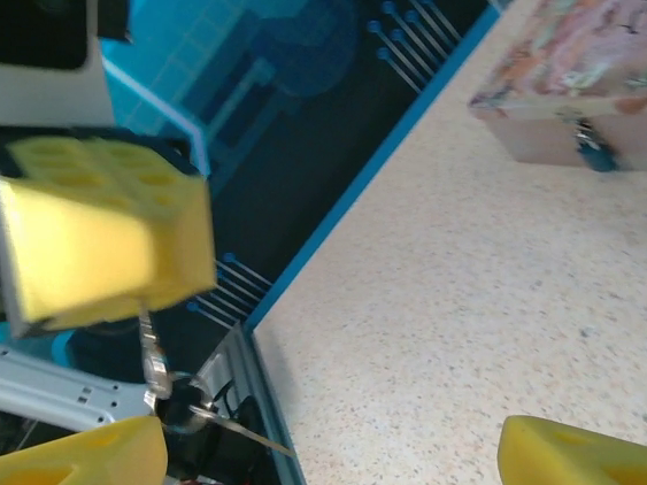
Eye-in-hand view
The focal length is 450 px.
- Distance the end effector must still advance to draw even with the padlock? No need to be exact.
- Something like 30 cm.
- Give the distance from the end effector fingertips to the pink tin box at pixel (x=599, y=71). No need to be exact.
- The pink tin box is 37 cm away.
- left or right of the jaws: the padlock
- Right, I think.
